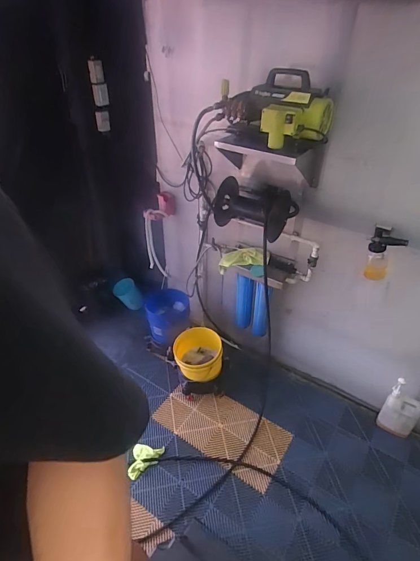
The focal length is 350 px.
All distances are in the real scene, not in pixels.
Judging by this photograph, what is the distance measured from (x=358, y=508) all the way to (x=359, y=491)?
86mm

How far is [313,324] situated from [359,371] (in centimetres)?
38.4

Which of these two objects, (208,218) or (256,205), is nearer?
(256,205)

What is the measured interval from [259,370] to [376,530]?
1058 millimetres

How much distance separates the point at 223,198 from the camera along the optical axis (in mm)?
1861

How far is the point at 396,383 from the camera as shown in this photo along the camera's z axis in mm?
1954

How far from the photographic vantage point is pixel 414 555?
5.094 ft

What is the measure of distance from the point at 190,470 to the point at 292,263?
130.4 centimetres

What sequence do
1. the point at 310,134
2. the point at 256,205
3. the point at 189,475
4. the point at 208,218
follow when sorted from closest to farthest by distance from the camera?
the point at 310,134 < the point at 256,205 < the point at 189,475 < the point at 208,218

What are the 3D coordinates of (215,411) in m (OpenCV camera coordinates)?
(0.038, 0.831, 2.203)

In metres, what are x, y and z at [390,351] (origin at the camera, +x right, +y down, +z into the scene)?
(1.010, 0.397, 1.948)

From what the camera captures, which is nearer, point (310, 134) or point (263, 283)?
point (310, 134)

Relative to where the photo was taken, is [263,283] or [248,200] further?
[263,283]

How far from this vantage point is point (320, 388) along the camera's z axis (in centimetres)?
235.2

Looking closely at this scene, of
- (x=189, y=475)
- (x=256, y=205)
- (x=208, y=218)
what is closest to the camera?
(x=256, y=205)

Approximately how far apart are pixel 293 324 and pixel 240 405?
24.51 inches

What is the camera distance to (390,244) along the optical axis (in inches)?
62.63

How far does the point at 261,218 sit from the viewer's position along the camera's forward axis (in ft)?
5.666

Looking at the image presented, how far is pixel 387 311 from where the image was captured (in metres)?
1.876

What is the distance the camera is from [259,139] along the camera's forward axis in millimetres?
1641

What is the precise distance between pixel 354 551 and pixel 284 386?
0.926m

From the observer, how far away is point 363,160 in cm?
154.7

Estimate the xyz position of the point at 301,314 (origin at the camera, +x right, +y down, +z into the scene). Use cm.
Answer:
(58.3, 21.4, 221.1)
